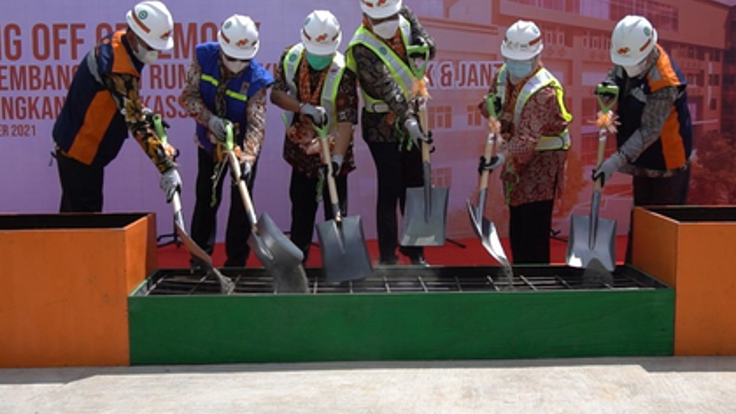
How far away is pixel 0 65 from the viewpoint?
5.66m

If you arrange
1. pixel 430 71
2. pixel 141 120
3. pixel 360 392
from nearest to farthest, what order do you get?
pixel 360 392 → pixel 141 120 → pixel 430 71

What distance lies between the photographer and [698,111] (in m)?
5.88

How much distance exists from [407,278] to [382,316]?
704 mm

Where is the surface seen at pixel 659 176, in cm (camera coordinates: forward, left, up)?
(442, -169, 18)

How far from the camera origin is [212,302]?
340 centimetres

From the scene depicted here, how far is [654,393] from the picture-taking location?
10.1 ft

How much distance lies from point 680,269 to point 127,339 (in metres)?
2.48

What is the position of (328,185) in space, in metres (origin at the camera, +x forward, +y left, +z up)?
(4.22, 0.22, 0.12)

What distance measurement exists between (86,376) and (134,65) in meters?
1.70

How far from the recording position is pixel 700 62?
5.86m

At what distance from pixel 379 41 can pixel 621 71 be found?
4.63 feet

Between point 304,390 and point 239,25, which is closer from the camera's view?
point 304,390

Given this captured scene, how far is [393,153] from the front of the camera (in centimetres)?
443

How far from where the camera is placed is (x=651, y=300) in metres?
3.45

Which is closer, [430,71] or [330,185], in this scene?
[330,185]

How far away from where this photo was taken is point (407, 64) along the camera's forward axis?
4.35 metres

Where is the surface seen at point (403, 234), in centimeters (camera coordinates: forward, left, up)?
(428, -20, -15)

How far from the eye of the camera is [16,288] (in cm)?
337

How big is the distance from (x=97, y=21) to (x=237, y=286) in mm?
2796

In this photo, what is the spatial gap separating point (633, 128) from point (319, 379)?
7.81ft

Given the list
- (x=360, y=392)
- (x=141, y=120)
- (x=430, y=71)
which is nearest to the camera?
(x=360, y=392)
